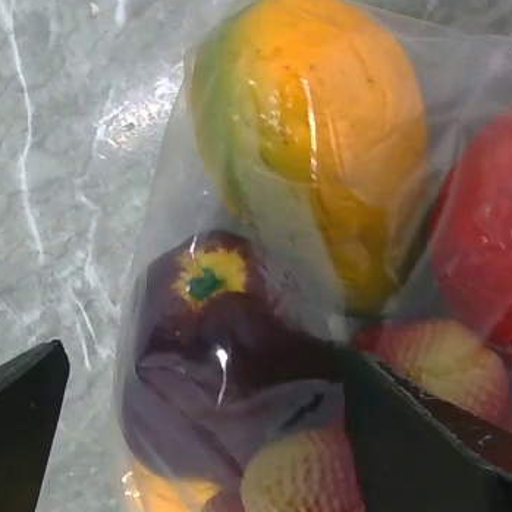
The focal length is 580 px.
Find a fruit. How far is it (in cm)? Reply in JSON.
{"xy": [307, 101], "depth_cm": 14.4}
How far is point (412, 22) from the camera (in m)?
0.193
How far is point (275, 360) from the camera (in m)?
0.150
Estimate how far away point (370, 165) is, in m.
0.148
